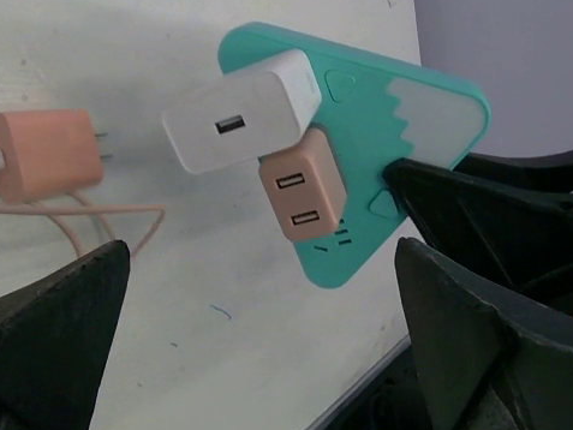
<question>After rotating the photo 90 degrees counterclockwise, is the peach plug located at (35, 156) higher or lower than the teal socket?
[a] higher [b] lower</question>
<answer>[b]</answer>
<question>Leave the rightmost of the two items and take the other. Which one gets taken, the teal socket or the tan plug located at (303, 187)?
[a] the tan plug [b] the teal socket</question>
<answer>[a]</answer>
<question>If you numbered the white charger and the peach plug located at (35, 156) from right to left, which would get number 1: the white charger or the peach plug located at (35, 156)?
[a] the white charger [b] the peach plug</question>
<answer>[a]</answer>
